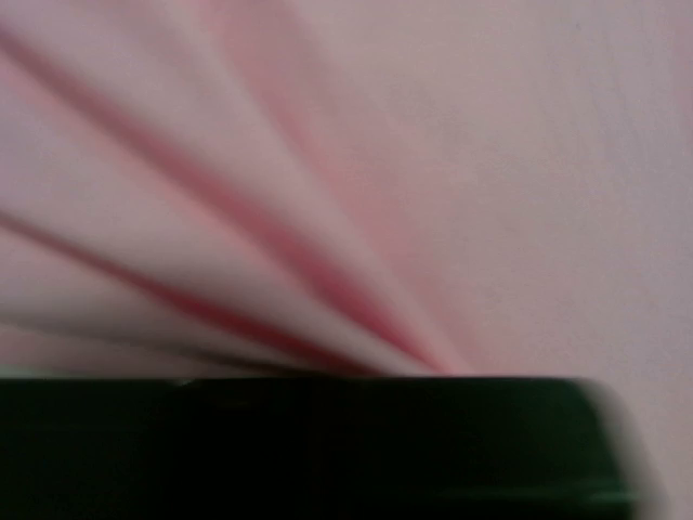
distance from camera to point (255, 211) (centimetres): 14
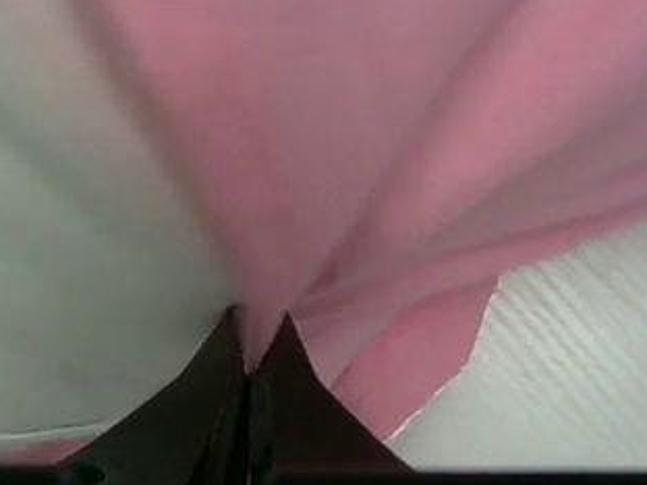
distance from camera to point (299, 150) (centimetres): 28
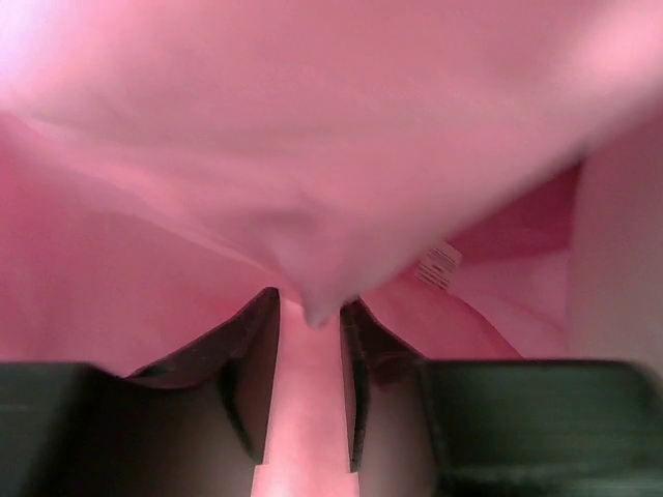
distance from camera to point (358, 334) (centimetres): 10
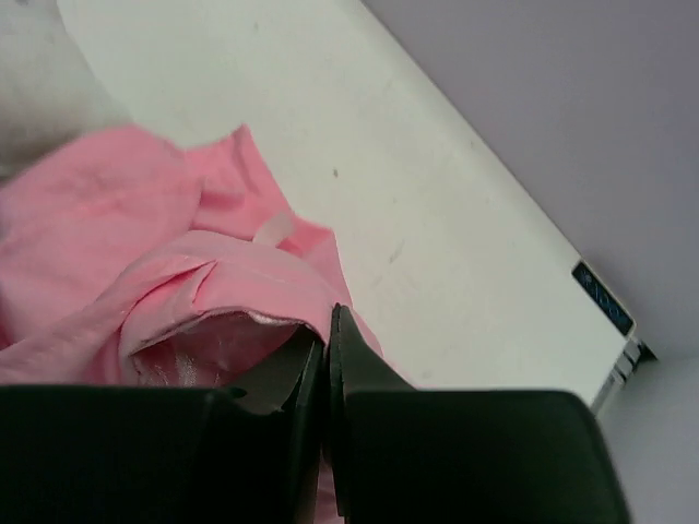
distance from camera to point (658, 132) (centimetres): 43
